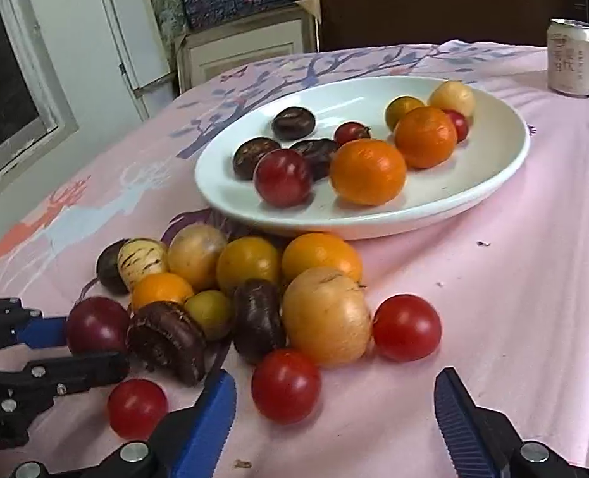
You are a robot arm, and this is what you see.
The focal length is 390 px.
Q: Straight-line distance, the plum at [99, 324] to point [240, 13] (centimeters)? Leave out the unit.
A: 157.6
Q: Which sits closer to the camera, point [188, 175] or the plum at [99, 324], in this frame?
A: plum at [99, 324]
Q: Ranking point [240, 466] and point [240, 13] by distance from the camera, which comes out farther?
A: point [240, 13]
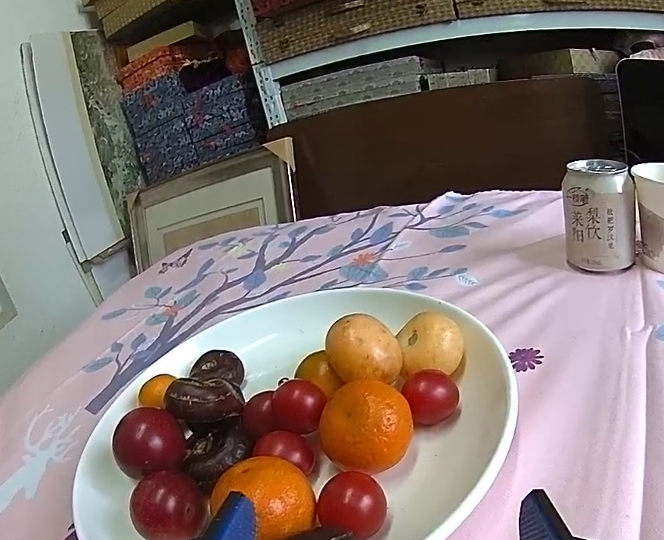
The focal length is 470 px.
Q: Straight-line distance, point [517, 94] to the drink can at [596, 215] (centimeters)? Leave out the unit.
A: 82.4
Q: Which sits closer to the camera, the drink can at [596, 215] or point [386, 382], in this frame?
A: point [386, 382]
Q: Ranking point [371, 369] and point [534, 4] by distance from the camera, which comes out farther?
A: point [534, 4]
